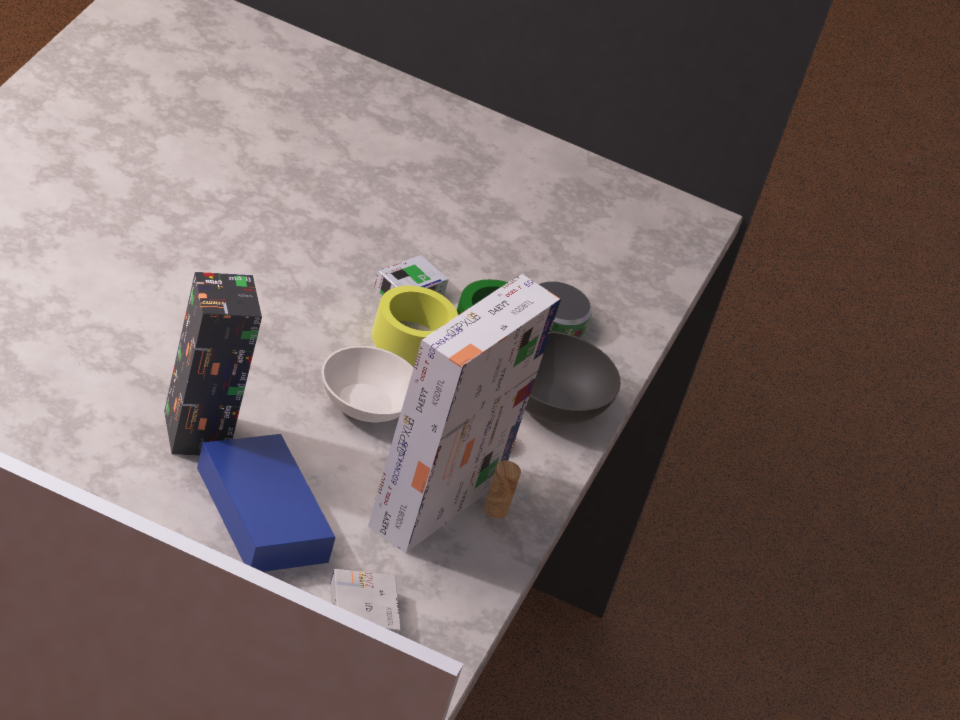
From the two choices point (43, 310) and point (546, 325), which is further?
point (43, 310)

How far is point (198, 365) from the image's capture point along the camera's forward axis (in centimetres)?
312.9

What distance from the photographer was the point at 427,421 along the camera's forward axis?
3068mm

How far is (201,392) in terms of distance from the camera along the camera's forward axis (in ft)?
10.358

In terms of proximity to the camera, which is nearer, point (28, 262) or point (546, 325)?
point (546, 325)

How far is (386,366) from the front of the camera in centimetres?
338.7

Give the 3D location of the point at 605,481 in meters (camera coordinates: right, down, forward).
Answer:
(0.189, 0.183, 4.199)

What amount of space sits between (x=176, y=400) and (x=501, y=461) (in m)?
0.382

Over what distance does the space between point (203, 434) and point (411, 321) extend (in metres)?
0.406

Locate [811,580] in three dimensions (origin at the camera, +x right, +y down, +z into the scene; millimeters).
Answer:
(539, 359, 4534)

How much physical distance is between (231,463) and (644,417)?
108.3 cm

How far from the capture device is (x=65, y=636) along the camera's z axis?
2.965 meters

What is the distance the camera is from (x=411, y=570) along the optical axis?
10.360 feet

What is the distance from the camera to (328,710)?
2881 millimetres

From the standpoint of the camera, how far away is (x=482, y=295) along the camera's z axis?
3.525 metres

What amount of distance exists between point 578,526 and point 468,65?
781mm

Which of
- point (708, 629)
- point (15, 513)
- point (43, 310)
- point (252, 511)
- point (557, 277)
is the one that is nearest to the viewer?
point (15, 513)

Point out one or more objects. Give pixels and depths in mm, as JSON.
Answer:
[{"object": "bowl", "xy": [572, 381], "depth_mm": 3475}]
